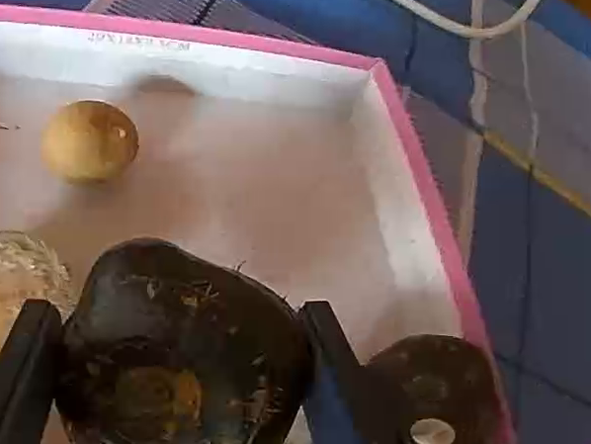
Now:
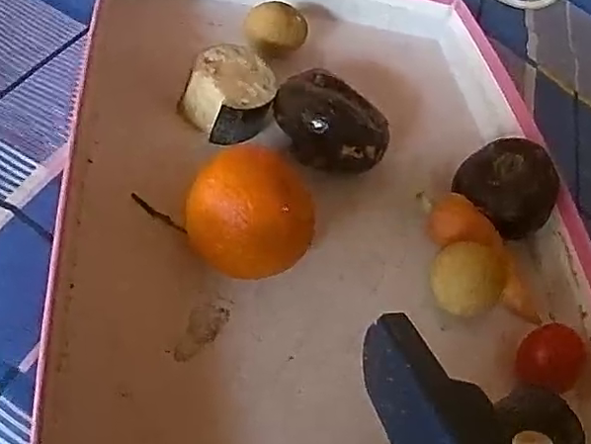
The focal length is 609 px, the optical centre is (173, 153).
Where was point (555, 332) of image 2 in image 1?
out of view
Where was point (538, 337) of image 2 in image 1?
out of view
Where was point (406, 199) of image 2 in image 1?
hidden
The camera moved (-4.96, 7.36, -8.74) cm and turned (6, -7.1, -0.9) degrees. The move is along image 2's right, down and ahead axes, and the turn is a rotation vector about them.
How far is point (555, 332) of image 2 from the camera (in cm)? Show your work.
Same point in image 1: out of view, so can't triangulate
Depth by eye ~ 16.9 cm
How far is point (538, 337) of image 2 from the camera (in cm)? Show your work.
Same point in image 1: out of view, so can't triangulate
Depth by eye ~ 17.1 cm
